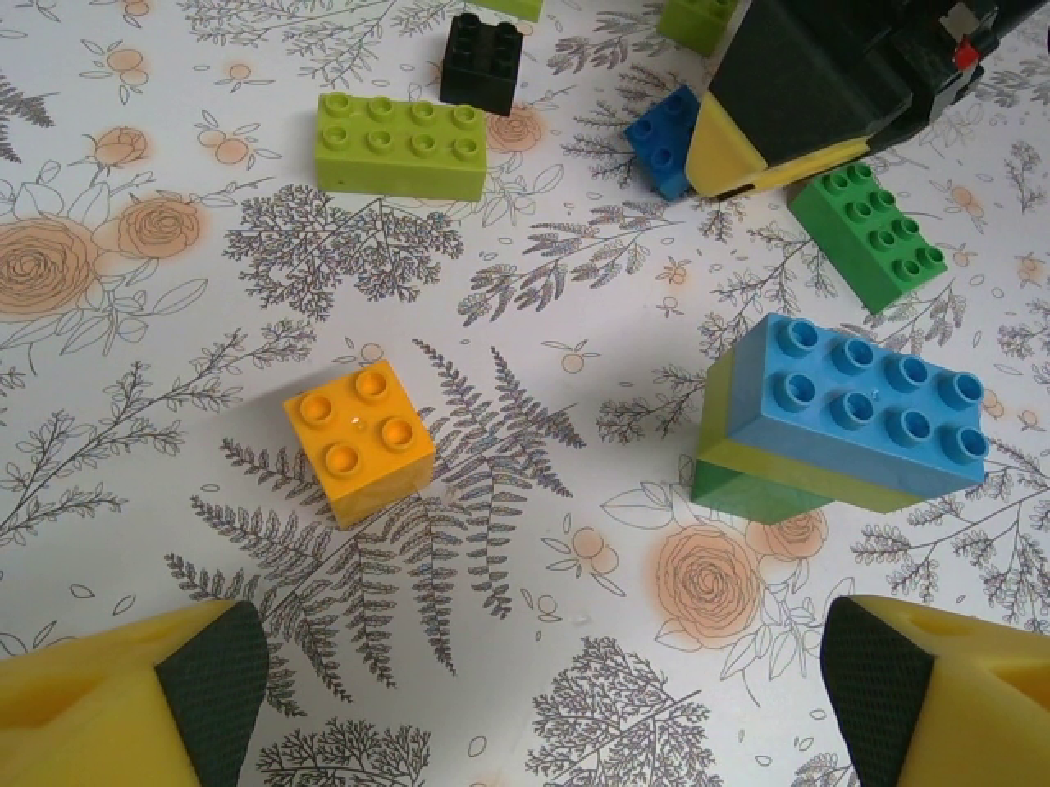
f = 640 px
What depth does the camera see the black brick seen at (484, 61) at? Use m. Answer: 0.268 m.
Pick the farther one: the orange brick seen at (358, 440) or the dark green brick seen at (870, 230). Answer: The dark green brick.
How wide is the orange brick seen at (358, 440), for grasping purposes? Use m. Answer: 0.031 m.
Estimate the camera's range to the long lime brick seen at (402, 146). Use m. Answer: 0.242 m.
